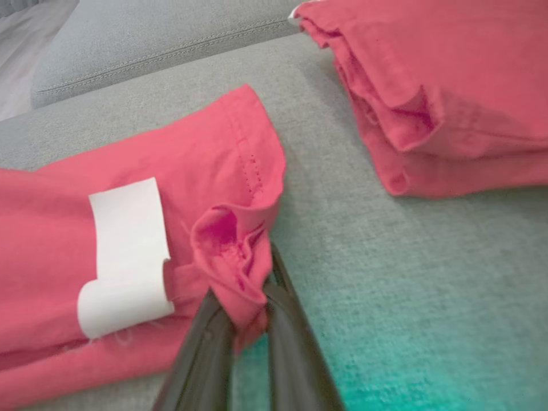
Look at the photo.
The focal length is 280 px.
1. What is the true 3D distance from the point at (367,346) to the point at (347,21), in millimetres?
Looks like 136 millimetres.
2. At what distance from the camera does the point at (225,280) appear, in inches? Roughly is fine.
The point at (225,280) sits about 3 inches away.
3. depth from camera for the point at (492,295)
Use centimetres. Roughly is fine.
I'd estimate 9 centimetres.
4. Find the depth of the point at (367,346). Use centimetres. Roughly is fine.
8 centimetres from the camera.
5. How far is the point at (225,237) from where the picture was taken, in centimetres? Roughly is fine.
I'd estimate 9 centimetres.
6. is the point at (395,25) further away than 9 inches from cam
nope
